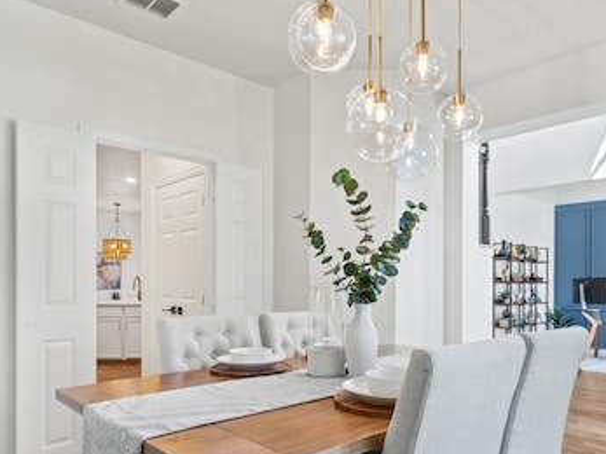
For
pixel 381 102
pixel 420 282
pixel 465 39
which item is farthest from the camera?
pixel 420 282

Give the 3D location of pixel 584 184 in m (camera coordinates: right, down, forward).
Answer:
(4.66, -0.68, 7.95)

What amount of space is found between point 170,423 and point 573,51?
11.4ft

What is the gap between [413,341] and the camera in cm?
380

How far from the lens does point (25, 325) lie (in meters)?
2.78

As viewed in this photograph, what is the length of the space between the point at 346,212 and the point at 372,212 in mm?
207

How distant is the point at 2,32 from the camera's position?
2.98m

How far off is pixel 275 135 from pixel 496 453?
3289 millimetres

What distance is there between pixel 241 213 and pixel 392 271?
2.33 meters

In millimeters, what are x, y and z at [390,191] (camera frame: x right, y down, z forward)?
(700, -265, 3883)

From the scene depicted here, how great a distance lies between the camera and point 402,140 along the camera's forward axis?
2.36 m

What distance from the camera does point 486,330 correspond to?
431cm

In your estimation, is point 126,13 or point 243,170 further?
point 243,170

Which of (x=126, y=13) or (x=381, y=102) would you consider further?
(x=126, y=13)

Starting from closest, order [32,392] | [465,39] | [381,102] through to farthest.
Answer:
[381,102], [32,392], [465,39]

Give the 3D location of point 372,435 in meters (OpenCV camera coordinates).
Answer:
(0.18, 0.54, 1.20)

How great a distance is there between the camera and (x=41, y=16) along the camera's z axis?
313 cm

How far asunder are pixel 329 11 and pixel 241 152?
2254 mm

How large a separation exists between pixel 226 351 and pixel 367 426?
1.18 m

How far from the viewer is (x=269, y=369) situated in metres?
2.00

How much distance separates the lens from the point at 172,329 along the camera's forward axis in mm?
2183

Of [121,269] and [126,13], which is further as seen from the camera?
[121,269]

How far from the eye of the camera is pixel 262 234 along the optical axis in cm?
406
